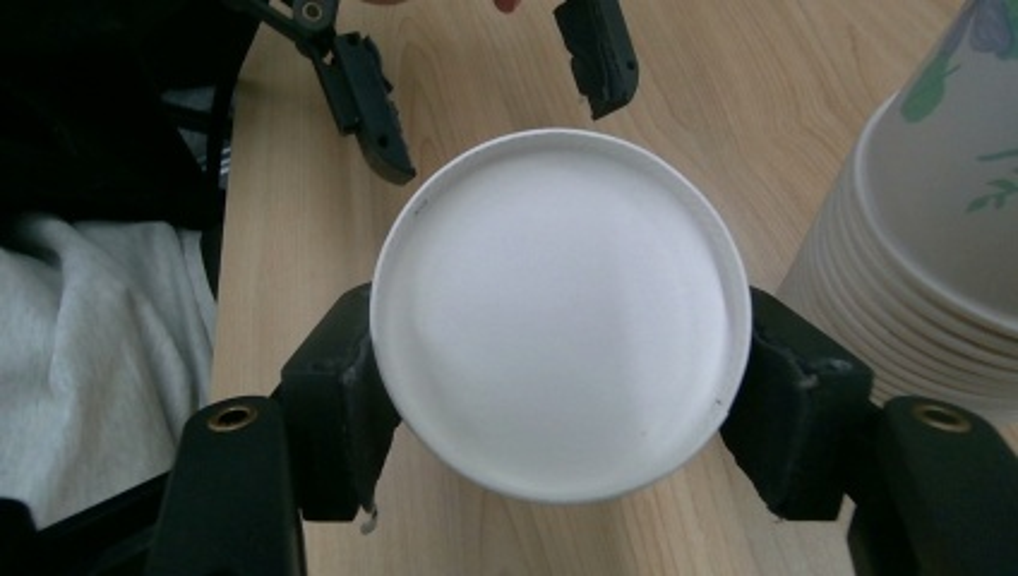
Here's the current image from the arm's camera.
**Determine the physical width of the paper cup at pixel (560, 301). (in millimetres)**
approximately 55 millimetres

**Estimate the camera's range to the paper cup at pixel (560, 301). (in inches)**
approximately 3.1 inches

